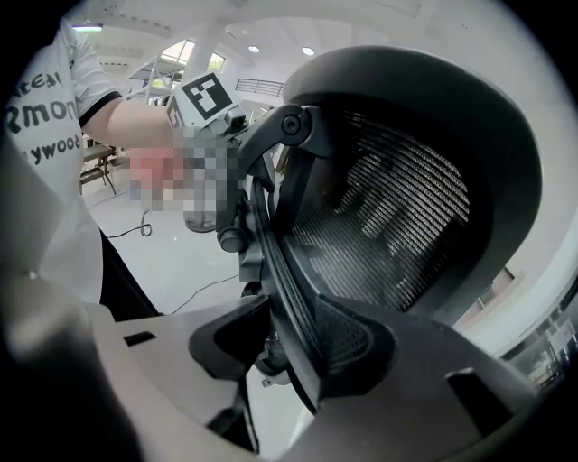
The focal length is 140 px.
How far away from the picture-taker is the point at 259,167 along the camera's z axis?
0.719 feet

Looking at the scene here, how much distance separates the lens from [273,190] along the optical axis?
0.233 m

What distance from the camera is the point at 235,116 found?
15.4 centimetres
